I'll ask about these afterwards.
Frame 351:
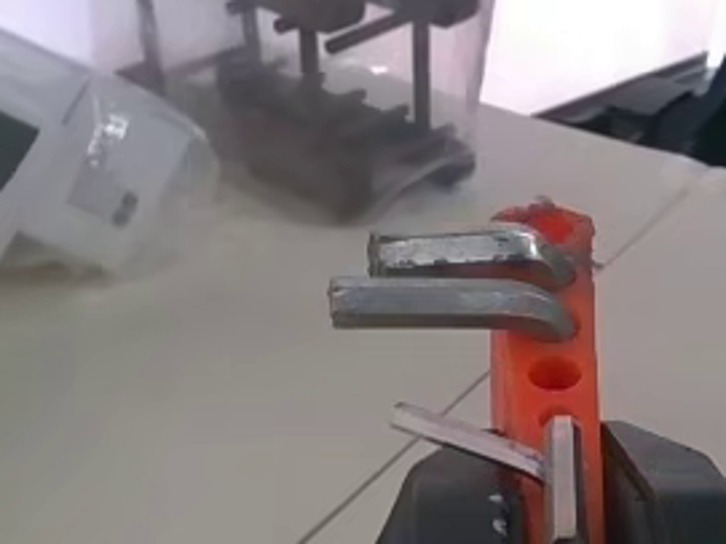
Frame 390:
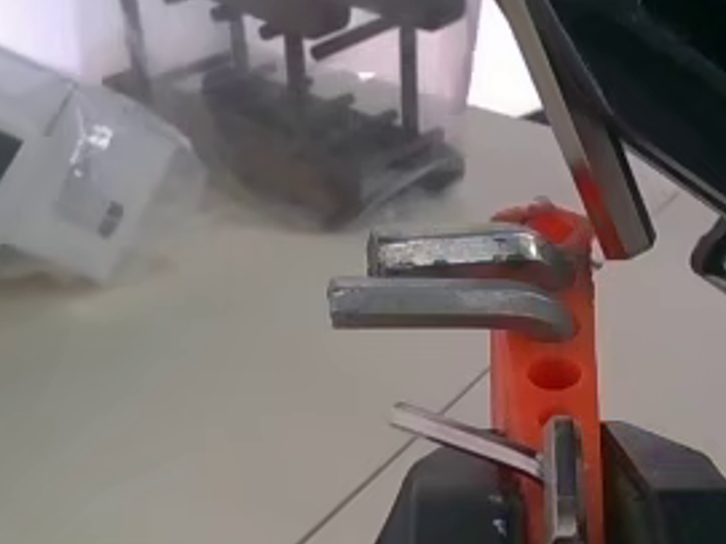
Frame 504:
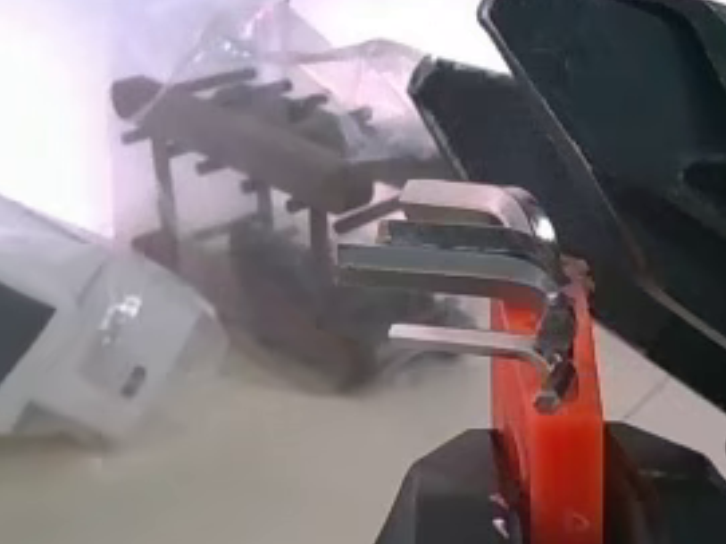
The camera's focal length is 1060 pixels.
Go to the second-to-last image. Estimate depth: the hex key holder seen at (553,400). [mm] ~85 mm
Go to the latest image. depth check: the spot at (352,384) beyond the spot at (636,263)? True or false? true
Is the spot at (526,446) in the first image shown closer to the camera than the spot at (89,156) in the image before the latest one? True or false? true
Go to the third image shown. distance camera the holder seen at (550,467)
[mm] ~78 mm
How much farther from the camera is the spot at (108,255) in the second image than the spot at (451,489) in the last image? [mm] 417 mm
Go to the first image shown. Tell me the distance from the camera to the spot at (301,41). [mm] ~536 mm
